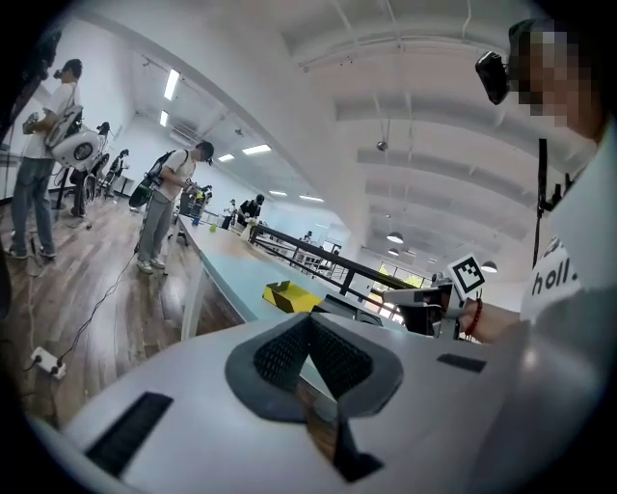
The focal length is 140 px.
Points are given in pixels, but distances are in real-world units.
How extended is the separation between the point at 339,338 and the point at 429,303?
0.805 feet

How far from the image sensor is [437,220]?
12.302ft

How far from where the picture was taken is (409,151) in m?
2.514

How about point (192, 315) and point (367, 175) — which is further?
point (367, 175)

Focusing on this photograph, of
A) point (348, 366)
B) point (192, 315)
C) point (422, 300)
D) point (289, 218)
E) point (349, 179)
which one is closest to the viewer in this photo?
point (348, 366)

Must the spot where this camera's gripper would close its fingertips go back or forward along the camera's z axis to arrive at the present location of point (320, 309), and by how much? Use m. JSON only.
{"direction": "forward", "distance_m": 0.337}

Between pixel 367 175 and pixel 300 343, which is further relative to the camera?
pixel 367 175

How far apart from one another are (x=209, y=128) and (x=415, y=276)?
8.774m

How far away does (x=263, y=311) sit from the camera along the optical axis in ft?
1.414

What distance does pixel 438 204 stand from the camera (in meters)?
3.250

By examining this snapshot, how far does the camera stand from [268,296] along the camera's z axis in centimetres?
51.2

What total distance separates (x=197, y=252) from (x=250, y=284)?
430 millimetres

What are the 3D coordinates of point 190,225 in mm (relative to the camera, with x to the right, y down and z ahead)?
(-1079, -177, 1121)

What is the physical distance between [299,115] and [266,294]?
8.150ft

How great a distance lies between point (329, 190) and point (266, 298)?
3154mm

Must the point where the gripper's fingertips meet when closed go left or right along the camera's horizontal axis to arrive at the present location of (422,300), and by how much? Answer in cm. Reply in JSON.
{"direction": "right", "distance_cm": 19.3}

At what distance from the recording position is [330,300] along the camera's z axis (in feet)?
1.969

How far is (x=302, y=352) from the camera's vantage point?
0.094m

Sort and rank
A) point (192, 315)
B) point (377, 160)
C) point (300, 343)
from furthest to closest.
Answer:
point (377, 160) > point (192, 315) > point (300, 343)

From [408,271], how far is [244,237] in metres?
6.026

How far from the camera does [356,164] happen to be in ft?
11.875

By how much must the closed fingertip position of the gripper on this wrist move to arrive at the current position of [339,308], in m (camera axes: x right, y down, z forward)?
(0.116, 0.196, 0.425)

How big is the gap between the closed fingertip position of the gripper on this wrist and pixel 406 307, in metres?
0.223

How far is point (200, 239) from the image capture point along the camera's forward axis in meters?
0.850

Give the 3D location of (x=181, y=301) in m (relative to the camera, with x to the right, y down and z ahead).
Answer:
(-1.281, 0.579, 1.149)

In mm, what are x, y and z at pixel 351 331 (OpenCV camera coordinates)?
(26, 52, 78)

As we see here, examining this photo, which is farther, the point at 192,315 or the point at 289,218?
the point at 289,218
